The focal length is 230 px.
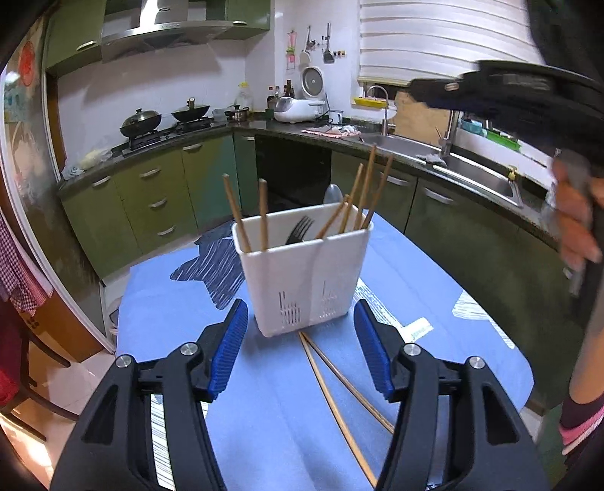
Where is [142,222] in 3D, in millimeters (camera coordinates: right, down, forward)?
(-1059, -168, 1300)

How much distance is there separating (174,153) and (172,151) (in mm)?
20

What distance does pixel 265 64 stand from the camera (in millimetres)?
1515

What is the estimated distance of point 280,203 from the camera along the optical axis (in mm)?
1436

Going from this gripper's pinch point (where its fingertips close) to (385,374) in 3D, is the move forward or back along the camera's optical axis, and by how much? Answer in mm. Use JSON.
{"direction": "back", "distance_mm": 61}

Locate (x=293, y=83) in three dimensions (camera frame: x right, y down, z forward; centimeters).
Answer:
(-5.3, -130.2, 151.5)

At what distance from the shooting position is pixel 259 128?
4.085 feet

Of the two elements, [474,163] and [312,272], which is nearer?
[312,272]

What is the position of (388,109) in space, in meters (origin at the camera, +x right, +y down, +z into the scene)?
(0.538, -0.840, 1.167)

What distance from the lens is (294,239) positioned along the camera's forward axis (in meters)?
0.275

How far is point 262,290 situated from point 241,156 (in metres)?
1.500

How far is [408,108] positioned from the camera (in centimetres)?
105.0

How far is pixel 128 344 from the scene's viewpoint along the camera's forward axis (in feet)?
0.894

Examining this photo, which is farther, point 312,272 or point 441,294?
point 441,294

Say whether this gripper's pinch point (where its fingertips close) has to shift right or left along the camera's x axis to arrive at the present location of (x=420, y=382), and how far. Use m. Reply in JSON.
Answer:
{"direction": "right", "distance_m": 0.039}

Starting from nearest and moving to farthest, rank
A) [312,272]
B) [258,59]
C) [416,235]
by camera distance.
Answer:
[312,272] < [416,235] < [258,59]

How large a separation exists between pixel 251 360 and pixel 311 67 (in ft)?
5.517

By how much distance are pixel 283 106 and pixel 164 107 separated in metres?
1.038

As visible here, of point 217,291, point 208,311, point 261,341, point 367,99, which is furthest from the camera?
point 367,99

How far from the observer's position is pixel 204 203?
5.256ft

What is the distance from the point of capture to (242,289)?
0.376 m

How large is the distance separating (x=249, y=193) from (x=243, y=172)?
162mm

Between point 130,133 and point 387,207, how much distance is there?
161.1 centimetres

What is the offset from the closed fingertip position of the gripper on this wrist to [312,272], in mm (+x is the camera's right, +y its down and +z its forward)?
(13, -8, 114)

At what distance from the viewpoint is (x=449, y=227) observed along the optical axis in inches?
27.59

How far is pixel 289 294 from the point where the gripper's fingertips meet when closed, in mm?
127

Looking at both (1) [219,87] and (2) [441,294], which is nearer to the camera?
(2) [441,294]
